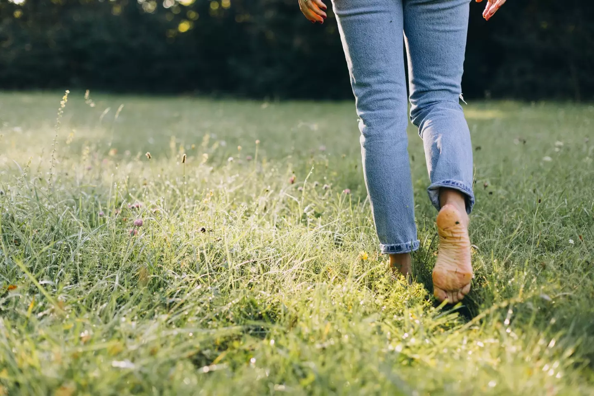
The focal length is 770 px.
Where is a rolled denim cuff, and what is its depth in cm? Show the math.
Position in the image: (453, 186)
Edges: (427, 189), (474, 196)
Size in the image = √((474 − 427)² + (196 − 189)²) = 48 px
True size ≈ 12.0 cm
Distance from the camera = focal length × true size ÷ size in the image = 770 × 12.0 ÷ 48 = 192.5 cm
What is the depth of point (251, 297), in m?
1.929
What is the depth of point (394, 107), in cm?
203.2
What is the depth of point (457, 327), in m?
1.814
